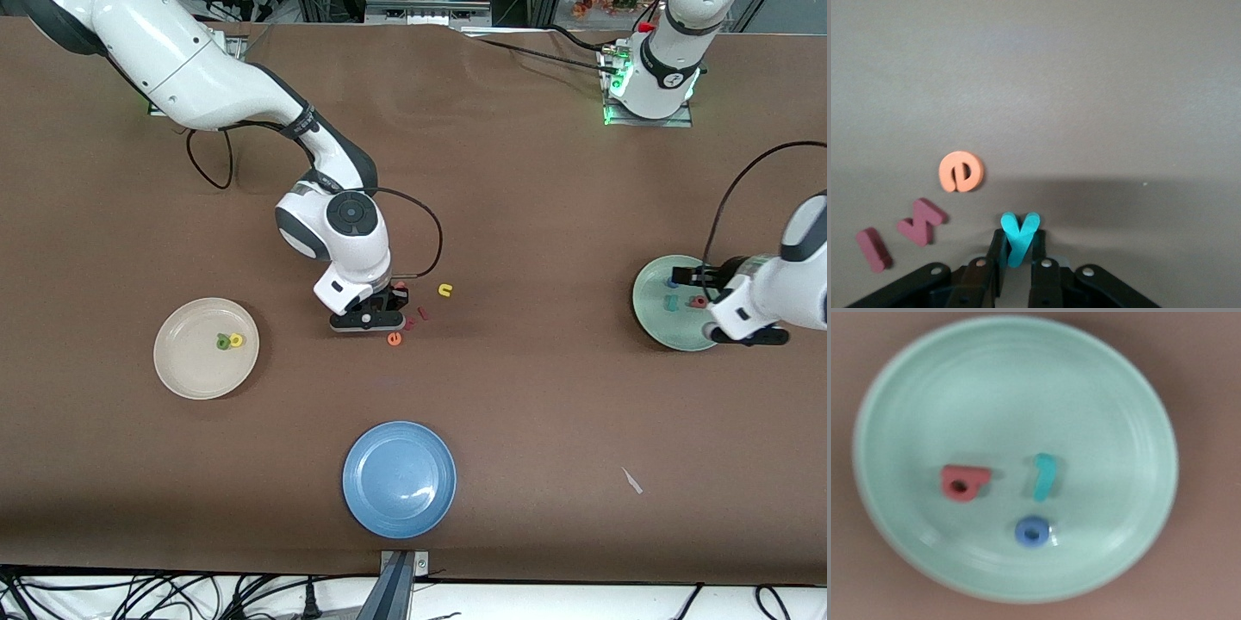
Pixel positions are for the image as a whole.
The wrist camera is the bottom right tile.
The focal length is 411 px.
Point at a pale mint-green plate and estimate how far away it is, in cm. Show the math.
Pixel: (917, 386)
Edge pixels: (853, 460), (1178, 460)
Span in pixels = 1178 - 853 = 325 px
Physical span ≈ 19.6 cm
Depth = focal length · physical span / span in pixels = 411 · 19.6 / 325 = 24.8 cm
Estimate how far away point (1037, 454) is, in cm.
27.0
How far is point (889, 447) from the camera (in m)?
0.254
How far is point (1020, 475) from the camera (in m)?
0.278
